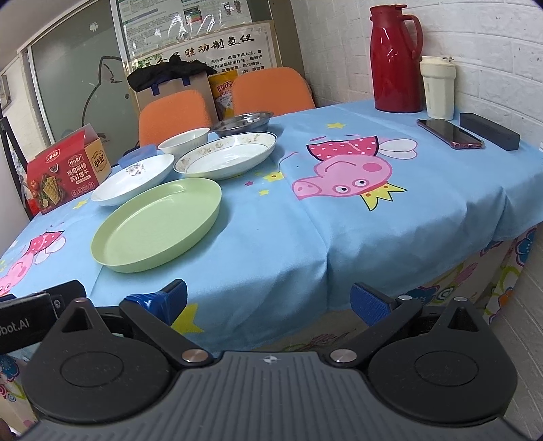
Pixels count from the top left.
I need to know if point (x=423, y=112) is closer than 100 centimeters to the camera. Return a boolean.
True

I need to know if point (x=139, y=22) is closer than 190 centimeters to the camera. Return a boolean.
True

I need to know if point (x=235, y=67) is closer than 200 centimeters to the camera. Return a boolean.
True

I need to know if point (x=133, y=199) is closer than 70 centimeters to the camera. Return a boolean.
True

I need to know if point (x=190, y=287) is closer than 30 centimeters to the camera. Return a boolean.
True

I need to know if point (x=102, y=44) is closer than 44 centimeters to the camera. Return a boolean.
False

